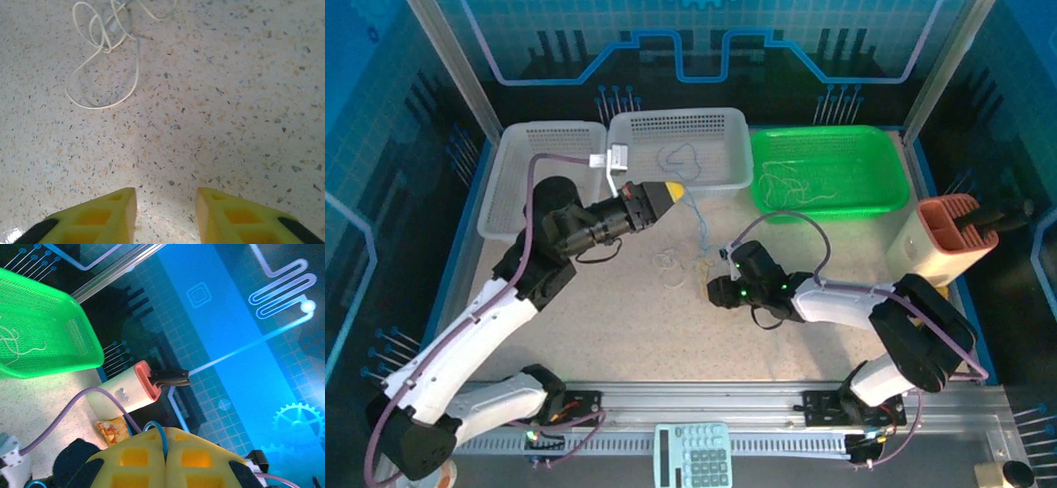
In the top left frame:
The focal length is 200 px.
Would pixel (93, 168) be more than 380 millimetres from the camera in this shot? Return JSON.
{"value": false}

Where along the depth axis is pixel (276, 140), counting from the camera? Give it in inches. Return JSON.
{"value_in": 4.3}

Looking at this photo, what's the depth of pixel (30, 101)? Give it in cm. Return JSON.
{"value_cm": 20.3}

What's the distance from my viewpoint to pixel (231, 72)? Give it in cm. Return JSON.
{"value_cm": 12.3}

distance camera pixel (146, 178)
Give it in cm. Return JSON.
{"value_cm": 13.7}

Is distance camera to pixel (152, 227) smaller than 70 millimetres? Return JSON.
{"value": false}

